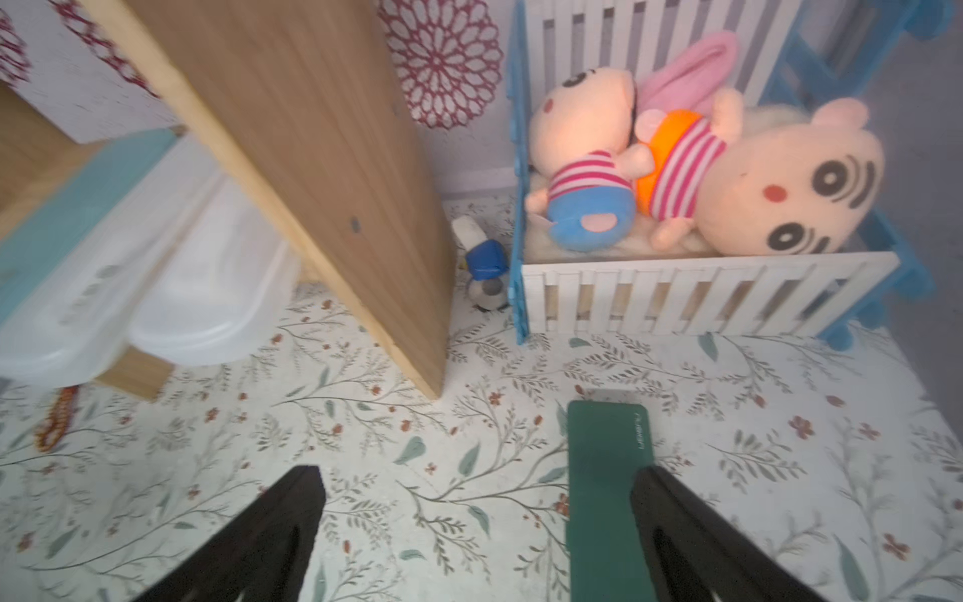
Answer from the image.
Input: How much farther forward along the tool axis is the dark green case at (604,468) than the fingertips? [inches] Reply in plain English.
Output: Approx. 5.0 inches.
Input: How far is the small blue toy at (485,260) from where the fingertips are? [inches] Reply in plain English.
Output: Approximately 11.3 inches.
Input: how much do we shift the wrist sideways to center the fingers on the dark green case at (604,468)
[inches] Reply in plain English.
Output: From here, 4.1 inches right.
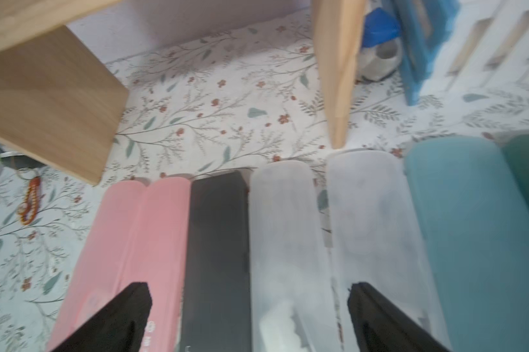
Input: How much farther forward along the tool axis is the light blue case at (465,225) than the fingertips? [inches] Reply in plain English.
Output: Approx. 3.7 inches.
Input: How far is the black case at (218,251) from where the fingertips are? [inches] Reply in plain English.
Output: Approximately 5.9 inches.
Input: how much do we shift the wrist sideways to center the fingers on the light blue case at (465,225)
[inches] Reply in plain English.
Output: From here, 7.7 inches right.
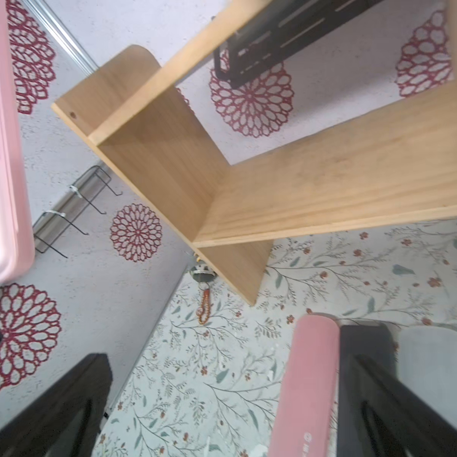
Input: How much farther forward along the tool axis is the pink case at (304,376) than the fingertips? [inches] Reply in plain English.
Output: Approx. 7.9 inches.
Input: How far is the black case at (363,344) from where the fingertips are? [inches] Reply in plain English.
Output: Approximately 14.3 inches.
Input: how much do we shift the wrist sideways to center the fingers on the pink case at (304,376)
[inches] Reply in plain English.
Output: From here, 4.7 inches right.
